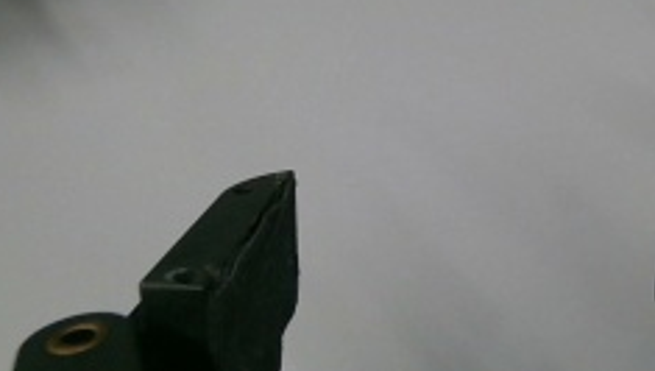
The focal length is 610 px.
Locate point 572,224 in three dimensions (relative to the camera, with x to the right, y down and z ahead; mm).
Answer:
(79, 13, 185)

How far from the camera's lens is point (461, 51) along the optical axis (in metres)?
0.251

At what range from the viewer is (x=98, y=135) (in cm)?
27.8

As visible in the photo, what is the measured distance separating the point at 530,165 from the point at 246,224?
0.480 ft

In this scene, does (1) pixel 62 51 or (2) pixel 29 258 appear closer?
(2) pixel 29 258

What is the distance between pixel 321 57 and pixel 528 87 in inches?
3.69

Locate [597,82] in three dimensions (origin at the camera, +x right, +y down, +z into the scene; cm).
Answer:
(10.4, -4.0, 22.0)

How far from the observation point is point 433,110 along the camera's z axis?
23.3cm

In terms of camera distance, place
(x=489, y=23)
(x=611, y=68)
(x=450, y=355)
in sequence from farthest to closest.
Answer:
(x=489, y=23) → (x=611, y=68) → (x=450, y=355)

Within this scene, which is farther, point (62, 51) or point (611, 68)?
point (62, 51)

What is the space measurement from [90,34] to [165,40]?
0.157ft

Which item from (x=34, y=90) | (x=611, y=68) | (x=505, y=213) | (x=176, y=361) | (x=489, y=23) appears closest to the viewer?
(x=176, y=361)

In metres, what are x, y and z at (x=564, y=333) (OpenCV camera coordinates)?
(0.067, 0.042, 0.165)

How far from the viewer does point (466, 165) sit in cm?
21.2

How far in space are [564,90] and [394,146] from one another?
6.9 cm

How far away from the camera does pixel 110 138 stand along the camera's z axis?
10.81 inches

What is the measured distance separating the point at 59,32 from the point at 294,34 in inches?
5.39

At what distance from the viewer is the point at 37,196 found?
0.263 m

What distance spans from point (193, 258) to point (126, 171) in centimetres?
19.3

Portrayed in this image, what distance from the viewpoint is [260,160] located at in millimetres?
242

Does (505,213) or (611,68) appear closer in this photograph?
(505,213)

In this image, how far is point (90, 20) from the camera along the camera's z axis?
0.343 meters

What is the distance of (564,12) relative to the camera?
0.819 feet
